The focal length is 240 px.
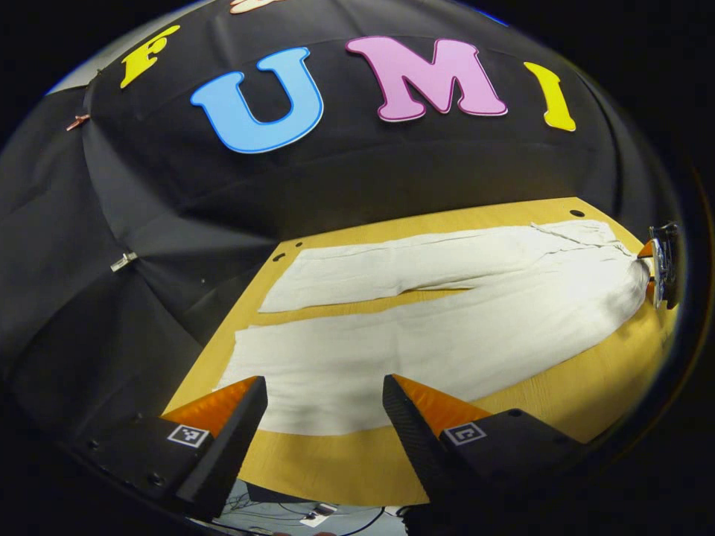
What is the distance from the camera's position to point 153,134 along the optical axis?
387 mm

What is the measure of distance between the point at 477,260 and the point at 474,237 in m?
0.097

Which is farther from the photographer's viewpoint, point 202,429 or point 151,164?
point 151,164

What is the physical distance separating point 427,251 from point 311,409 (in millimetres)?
403

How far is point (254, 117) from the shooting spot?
41.7cm

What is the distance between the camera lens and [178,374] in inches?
23.31

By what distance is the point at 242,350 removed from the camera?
37.1 cm

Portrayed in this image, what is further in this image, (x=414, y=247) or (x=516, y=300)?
(x=414, y=247)

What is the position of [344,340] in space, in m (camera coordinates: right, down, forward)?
(-0.018, 0.126, 0.348)

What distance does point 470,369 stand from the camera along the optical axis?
24.8cm

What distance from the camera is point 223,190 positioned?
57.3 centimetres

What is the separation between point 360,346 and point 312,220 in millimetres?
482

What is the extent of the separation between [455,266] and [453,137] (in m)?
0.350

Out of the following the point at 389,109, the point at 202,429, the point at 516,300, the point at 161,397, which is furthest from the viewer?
the point at 161,397

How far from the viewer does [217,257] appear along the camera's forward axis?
0.705m

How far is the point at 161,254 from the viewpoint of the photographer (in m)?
0.585

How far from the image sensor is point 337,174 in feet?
1.824

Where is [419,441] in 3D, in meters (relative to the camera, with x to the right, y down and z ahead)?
(0.031, 0.085, 0.076)

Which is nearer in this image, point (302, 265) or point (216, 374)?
point (216, 374)

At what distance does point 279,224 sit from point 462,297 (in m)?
0.573

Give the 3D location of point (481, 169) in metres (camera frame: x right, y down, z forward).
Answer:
(0.333, -0.289, 0.514)

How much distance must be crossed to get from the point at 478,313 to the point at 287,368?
30.4 cm

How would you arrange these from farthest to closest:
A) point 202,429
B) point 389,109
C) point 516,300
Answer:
point 389,109 → point 516,300 → point 202,429
